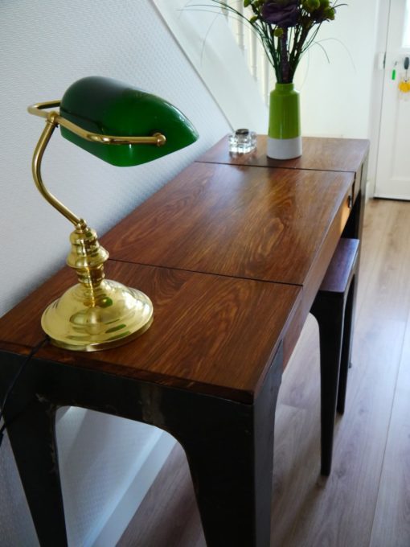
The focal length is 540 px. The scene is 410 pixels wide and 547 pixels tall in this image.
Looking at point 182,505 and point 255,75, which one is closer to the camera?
point 182,505

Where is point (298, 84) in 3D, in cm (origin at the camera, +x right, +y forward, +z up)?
(57, 327, 114)

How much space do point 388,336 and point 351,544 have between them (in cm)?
96

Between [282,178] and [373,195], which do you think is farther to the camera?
[373,195]

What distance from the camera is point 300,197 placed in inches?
49.8

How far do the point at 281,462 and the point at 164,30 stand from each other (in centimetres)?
127

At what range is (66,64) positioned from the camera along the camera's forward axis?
1056 mm

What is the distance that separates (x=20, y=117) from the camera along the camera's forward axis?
946 mm

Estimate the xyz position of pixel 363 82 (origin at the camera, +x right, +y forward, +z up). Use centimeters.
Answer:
(90, 307, 108)

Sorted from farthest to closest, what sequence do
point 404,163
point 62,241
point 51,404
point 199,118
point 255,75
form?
point 404,163 > point 255,75 > point 199,118 > point 62,241 > point 51,404

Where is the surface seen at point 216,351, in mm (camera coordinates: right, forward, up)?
(17, 778, -112)

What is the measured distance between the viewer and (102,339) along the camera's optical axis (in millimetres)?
786

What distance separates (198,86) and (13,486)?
47.3 inches

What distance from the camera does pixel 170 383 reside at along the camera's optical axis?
0.74 meters

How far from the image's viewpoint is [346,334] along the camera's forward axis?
5.40 feet

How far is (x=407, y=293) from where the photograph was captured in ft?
7.97

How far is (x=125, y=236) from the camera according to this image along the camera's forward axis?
1.16m

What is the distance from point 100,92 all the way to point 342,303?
814 mm

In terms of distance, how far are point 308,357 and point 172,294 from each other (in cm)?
124

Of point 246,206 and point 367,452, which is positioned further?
point 367,452

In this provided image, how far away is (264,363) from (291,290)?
0.20 metres

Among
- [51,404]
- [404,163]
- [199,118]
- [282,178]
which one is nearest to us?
[51,404]

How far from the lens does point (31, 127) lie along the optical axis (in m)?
0.97
